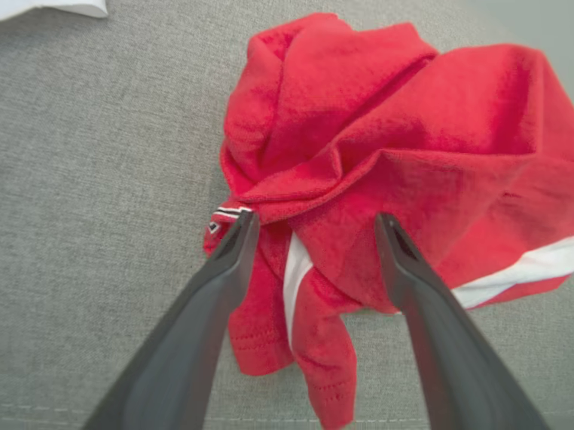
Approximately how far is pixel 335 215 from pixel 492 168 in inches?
1.97

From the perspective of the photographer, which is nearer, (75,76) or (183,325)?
(183,325)

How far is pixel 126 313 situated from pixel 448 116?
136 mm

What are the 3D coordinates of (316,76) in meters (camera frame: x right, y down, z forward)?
(0.009, -0.043, 0.089)

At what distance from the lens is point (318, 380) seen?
112mm

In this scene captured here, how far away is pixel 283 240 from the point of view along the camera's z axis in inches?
4.97

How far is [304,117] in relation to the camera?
0.296 ft

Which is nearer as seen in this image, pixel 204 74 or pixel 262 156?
pixel 262 156

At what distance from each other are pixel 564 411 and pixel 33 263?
12.79 inches

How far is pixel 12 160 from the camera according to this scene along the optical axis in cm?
11.5

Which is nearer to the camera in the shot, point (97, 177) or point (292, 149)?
point (292, 149)

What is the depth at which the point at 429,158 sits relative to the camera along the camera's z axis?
0.265 ft

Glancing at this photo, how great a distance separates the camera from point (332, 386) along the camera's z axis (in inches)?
4.40

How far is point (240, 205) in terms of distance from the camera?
0.354ft

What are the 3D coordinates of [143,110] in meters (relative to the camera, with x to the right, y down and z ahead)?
(-0.065, -0.047, 0.133)

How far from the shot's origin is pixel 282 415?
13.8 cm

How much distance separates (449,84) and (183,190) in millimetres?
109

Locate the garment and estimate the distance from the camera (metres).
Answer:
[402,137], 0.085 metres
